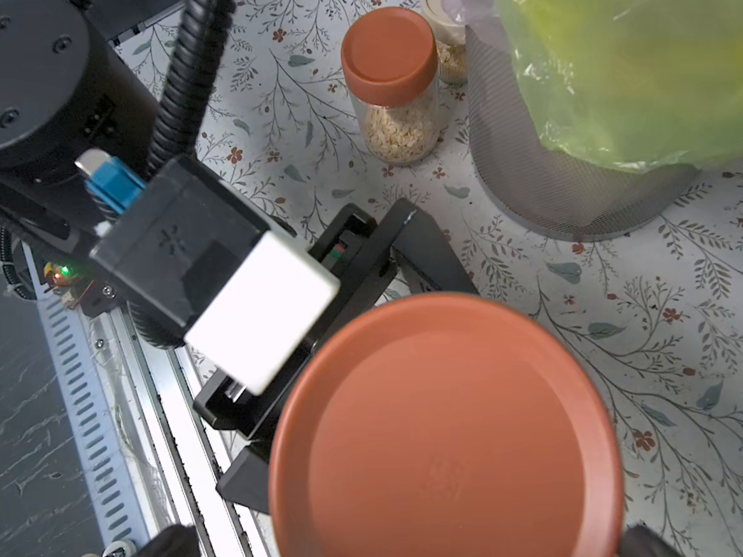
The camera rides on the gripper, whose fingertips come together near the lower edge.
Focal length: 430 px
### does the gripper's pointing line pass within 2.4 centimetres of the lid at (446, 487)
yes

